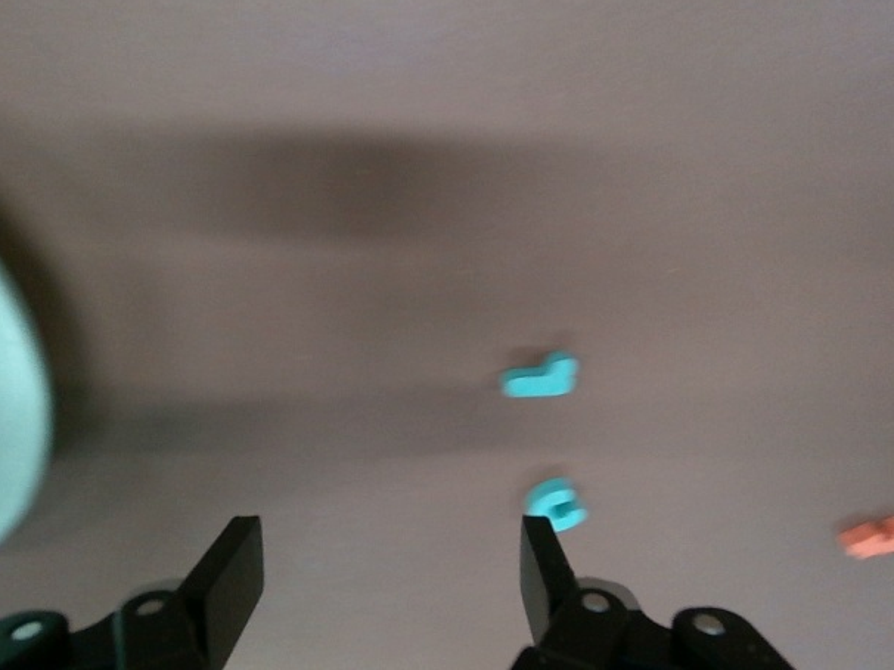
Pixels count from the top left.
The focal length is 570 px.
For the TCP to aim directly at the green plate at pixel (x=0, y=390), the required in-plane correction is 5.3 inches left and 1.4 inches up.
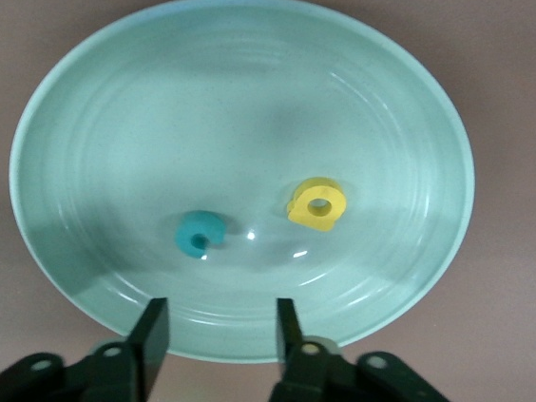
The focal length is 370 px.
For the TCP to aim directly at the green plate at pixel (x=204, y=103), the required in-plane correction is 0.2 inches left and 3.7 inches up.
